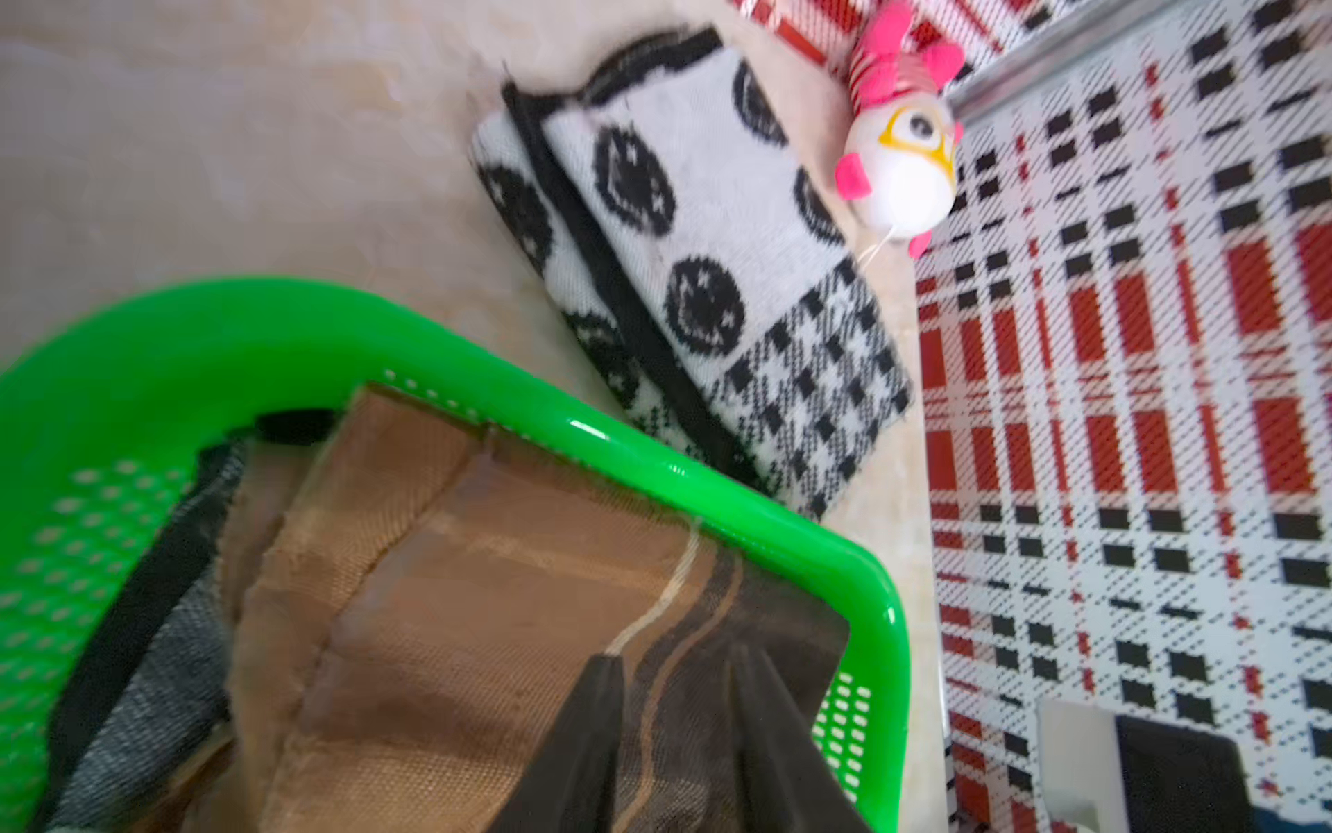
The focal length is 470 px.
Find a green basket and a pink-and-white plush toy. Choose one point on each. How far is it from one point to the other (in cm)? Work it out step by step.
Green basket: at (196, 357), depth ≈ 13.2 cm
Pink-and-white plush toy: at (895, 169), depth ≈ 40.6 cm
Difference across the image ≈ 37.7 cm
Depth difference = 40.6 - 13.2 = 27.4 cm
Straight-line distance = sqrt(difference across the image^2 + depth difference^2) = sqrt(37.7^2 + 27.4^2) = 46.6 cm
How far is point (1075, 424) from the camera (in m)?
0.46
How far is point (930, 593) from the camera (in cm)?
47.2
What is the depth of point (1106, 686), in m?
0.42
